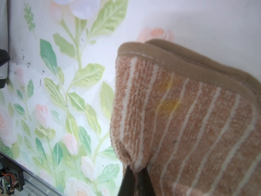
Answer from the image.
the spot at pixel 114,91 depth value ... 14.7 cm
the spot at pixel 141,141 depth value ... 8.5 cm
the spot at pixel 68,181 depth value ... 22.8 cm
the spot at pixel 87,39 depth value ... 14.8 cm
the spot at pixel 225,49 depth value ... 9.4 cm
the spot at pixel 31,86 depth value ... 21.2 cm
